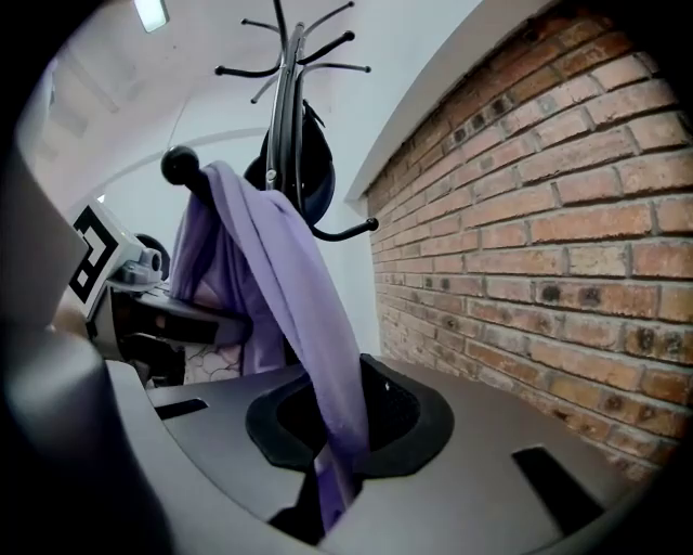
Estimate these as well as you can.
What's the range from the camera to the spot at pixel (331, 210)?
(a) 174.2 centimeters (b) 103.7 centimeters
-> b
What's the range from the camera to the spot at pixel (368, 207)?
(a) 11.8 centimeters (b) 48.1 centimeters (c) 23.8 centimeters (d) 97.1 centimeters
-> d
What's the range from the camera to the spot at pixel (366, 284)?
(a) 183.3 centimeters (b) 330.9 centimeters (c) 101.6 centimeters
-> c
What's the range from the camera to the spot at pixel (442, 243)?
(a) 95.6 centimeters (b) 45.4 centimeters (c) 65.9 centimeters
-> b
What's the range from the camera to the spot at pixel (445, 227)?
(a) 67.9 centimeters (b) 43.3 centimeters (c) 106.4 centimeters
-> b
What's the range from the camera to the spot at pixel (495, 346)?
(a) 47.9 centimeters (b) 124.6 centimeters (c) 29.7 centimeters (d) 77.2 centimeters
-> c
